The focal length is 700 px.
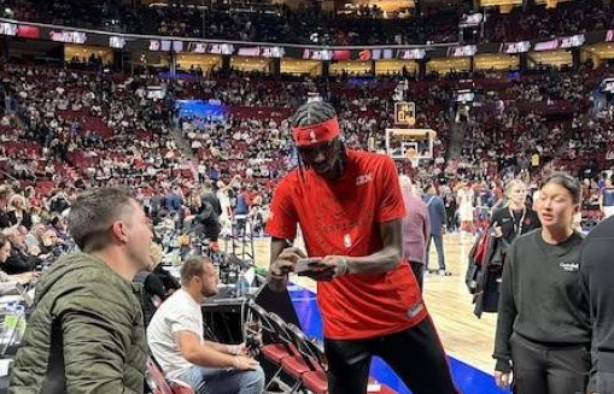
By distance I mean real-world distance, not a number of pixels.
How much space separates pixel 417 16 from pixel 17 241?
37221mm

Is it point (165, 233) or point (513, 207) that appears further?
point (165, 233)

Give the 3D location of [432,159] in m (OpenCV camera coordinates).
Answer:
(6.10, -1.81, 33.84)

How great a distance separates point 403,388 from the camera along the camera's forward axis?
5.74m

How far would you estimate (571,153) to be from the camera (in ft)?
107

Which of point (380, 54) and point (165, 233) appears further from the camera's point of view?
point (380, 54)

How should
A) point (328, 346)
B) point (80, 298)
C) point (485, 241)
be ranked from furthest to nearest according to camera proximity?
point (485, 241)
point (328, 346)
point (80, 298)

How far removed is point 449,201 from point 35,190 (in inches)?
505

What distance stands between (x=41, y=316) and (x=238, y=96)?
35861 mm

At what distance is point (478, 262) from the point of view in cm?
595

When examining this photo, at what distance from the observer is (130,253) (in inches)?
89.1

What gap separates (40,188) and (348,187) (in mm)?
21858

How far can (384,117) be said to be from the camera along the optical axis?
38.0 m

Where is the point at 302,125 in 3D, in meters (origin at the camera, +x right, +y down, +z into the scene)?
(-0.02, -0.27, 2.62)

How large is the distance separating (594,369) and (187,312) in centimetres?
247

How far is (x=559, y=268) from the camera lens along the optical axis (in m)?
3.03

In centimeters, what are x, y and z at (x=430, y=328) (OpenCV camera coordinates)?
(51, 55, 291)

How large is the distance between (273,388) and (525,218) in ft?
8.40

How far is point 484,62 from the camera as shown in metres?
43.0

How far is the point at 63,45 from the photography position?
37000 millimetres

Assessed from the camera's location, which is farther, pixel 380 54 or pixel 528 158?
pixel 380 54

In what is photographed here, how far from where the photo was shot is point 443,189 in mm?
23926

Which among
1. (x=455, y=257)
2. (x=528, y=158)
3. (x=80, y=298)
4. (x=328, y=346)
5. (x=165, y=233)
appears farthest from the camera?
(x=528, y=158)
